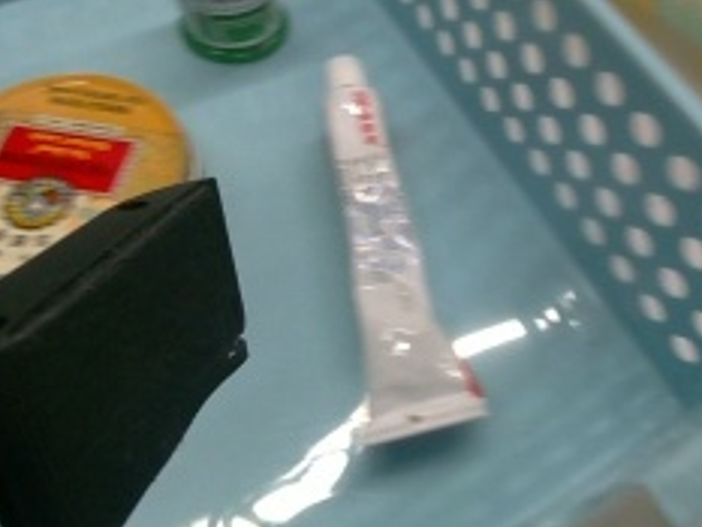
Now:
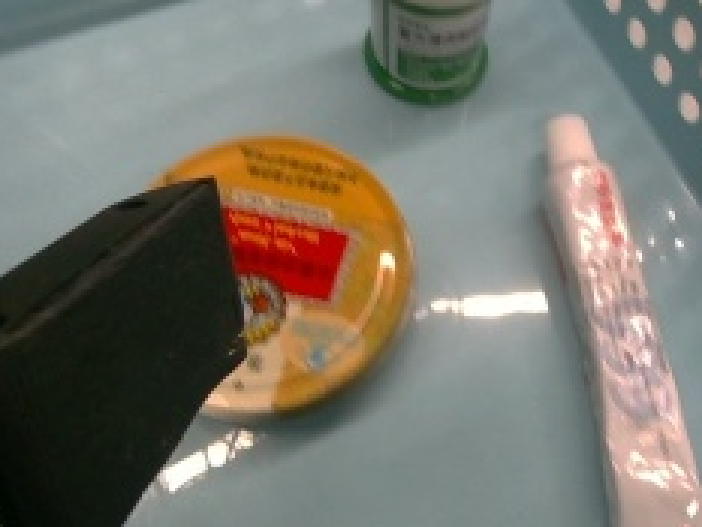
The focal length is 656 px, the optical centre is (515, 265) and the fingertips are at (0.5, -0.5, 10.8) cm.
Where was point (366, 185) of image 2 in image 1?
[153, 107]
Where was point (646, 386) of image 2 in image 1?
[389, 249]
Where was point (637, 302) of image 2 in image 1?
[386, 186]
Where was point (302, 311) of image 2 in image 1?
[90, 201]
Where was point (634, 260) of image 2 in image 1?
[387, 155]
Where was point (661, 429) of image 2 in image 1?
[401, 281]
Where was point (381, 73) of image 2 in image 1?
[194, 41]
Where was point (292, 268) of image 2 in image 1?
[82, 170]
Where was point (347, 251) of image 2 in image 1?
[131, 155]
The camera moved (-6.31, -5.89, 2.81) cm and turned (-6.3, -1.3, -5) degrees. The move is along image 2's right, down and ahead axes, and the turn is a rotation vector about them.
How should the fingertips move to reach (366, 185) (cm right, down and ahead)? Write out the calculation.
Match in image 1: (153, 107)
Lens distortion: small
Without the rotation = (153, 107) rotated by (6.3, 1.3, 5) degrees = (178, -1)
Parallax in x = 178 − 366 = -188 px
Pixels from centre = 178 − 515 = -337 px
Depth = (focal length × move right − pixels from centre × move ahead) / parallax = (656 × (-6.31) − (-337) × 2.81) / (-188) = (-4139.36 − (-946.97)) / (-188) = -3192.39 / (-188) = 17.0 cm
Right of the camera = (x − centre x) × depth / focal length = (366 − 515) × 17.0 / 656 = -3.9 cm
Down from the camera = (y − centre y) × depth / focal length = (185 − 265) × 17.0 / 656 = -2.1 cm
From the fingertips = (right, down, depth) − fingertips = (-3.9, -2.1, 17.0) − (0.5, -0.5, 10.8) = (-4.4, -1.6, 6.2) cm
If I closed now, would that point be between the fingertips? no
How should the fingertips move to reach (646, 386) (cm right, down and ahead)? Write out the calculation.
Match in image 1: (389, 249)
Lens distortion: small
Without the rotation = (389, 249) rotated by (6.3, 1.3, 5) degrees = (408, 166)
Parallax in x = 408 − 646 = -238 px
Pixels from centre = 408 − 515 = -107 px
Depth = (focal length × move right − pixels from centre × move ahead) / parallax = (656 × (-6.31) − (-107) × 2.81) / (-238) = (-4139.36 − (-300.67)) / (-238) = -3838.69 / (-238) = 16.1 cm
Right of the camera = (x − centre x) × depth / focal length = (646 − 515) × 16.1 / 656 = 3.2 cm
Down from the camera = (y − centre y) × depth / focal length = (386 − 265) × 16.1 / 656 = 3.0 cm
From the fingertips = (right, down, depth) − fingertips = (3.2, 3.0, 16.1) − (0.5, -0.5, 10.8) = (2.7, 3.5, 5.3) cm
If I closed now, would that point be between the fingertips? no
